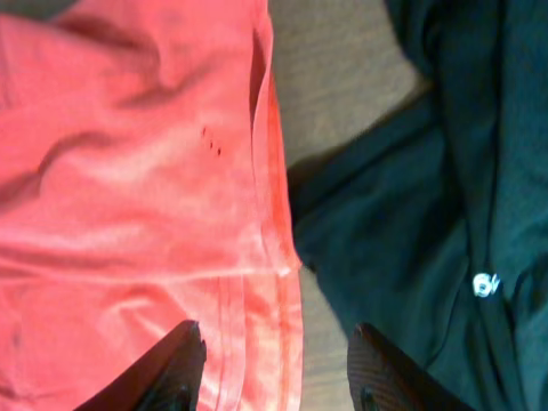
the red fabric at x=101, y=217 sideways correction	left 10.2 centimeters
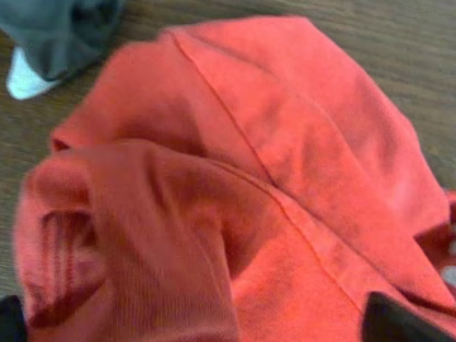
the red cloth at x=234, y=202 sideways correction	right 1.3 centimeters
